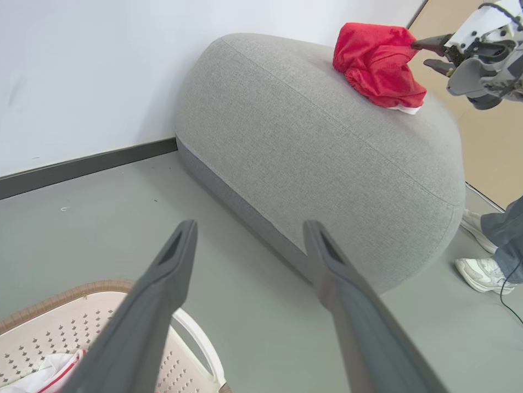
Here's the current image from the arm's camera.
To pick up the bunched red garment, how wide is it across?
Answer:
I'd estimate 12.8 centimeters.
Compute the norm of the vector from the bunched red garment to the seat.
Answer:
About 17.3 centimeters.
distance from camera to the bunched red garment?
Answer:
Estimated at 42.6 centimeters.
